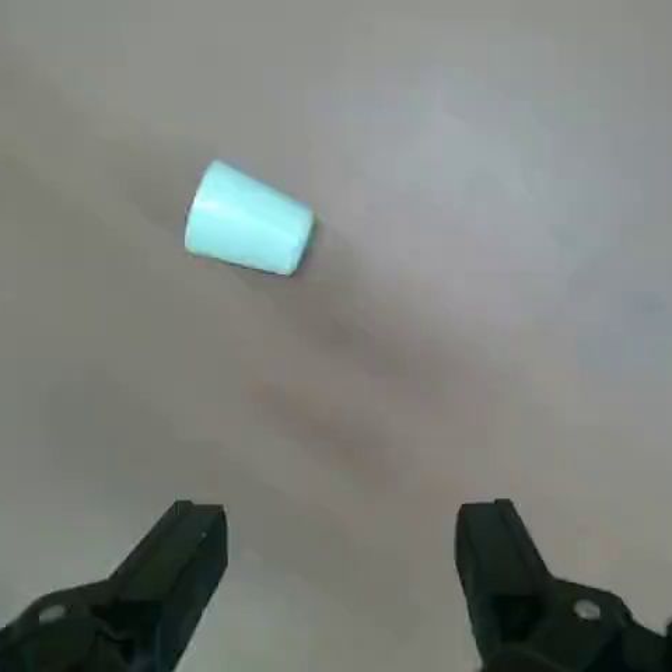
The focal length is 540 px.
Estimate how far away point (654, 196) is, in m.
0.443
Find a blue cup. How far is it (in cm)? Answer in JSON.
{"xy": [249, 224], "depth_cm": 40.5}
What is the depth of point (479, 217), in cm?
45.5
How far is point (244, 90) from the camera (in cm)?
44.3
